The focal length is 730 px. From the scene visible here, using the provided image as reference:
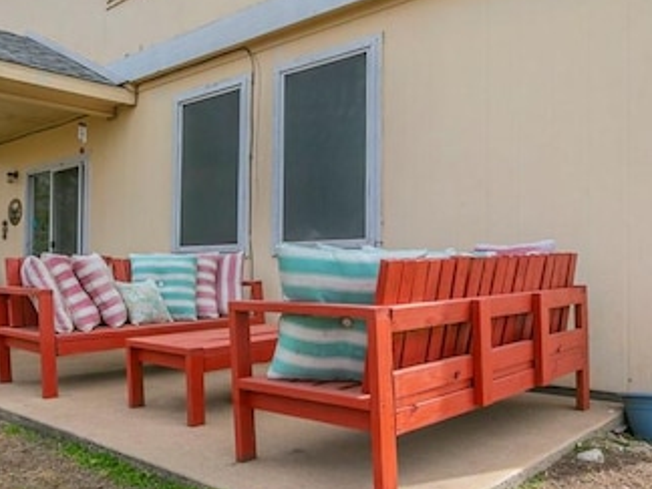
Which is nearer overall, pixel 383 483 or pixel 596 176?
pixel 383 483

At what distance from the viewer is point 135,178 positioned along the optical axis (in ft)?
25.6

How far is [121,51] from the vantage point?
7916 mm

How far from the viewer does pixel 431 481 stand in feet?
9.88

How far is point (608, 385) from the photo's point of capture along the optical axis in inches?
181

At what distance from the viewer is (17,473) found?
322cm

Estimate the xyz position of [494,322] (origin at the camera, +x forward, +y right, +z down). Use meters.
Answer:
(3.55, 0.74, 0.35)

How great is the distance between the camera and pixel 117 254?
26.3 ft

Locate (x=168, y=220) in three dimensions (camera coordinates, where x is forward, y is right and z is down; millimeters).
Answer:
(7398, -1630, -245)

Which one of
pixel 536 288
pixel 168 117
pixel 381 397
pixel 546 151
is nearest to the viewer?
pixel 381 397

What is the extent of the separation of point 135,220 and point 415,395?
550 centimetres

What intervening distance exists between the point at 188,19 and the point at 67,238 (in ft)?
11.3

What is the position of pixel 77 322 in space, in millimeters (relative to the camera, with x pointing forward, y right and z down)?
(4883, -1704, 546)

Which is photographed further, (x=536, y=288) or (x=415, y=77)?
(x=415, y=77)

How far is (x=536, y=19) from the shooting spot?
16.0 feet

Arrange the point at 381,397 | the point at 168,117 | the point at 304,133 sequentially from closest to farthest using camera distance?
the point at 381,397 < the point at 304,133 < the point at 168,117

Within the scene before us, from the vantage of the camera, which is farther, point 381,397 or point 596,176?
point 596,176

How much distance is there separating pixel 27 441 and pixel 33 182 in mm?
6620

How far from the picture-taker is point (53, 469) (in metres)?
3.26

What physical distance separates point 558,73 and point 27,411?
3.80 meters

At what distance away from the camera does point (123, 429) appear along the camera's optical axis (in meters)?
3.70

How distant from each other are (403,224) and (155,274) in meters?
1.95

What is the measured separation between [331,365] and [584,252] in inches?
88.8
